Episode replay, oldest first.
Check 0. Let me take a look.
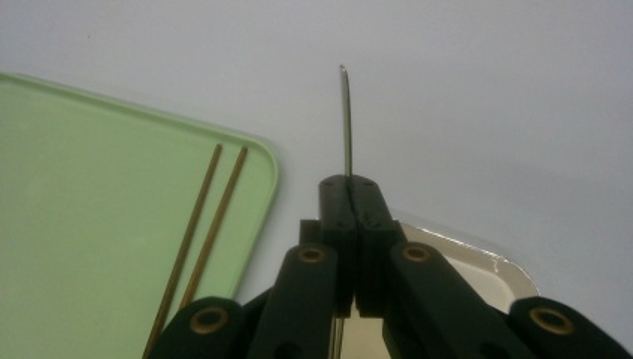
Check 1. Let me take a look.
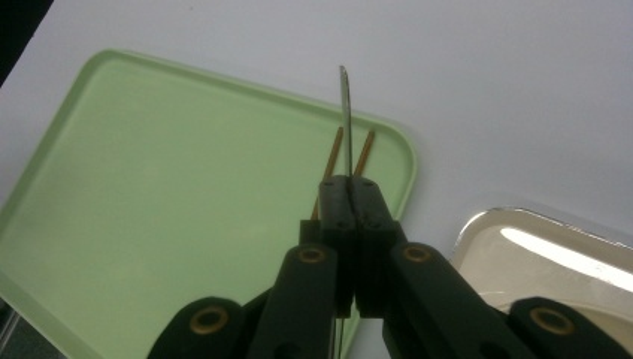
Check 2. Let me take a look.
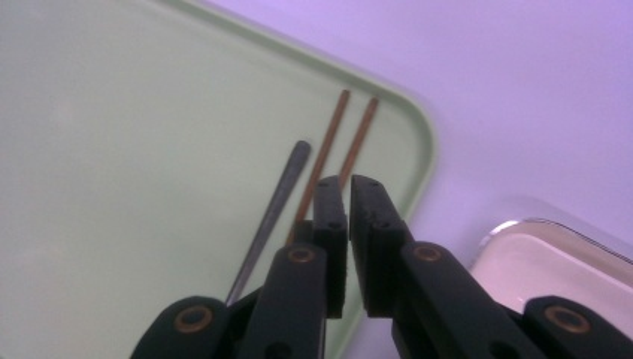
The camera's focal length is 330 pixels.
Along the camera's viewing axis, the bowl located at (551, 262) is 0.178 m out.
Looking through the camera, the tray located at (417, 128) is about 0.188 m away.
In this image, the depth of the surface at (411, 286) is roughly 0.063 m.
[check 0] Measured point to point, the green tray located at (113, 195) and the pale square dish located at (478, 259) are 0.299 m apart.
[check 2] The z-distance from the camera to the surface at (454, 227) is 0.188 m.
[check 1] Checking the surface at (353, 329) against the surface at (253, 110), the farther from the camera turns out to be the surface at (253, 110).
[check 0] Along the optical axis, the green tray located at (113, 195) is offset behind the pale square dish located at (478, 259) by 0.067 m.
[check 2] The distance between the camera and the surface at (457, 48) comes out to 0.194 m.
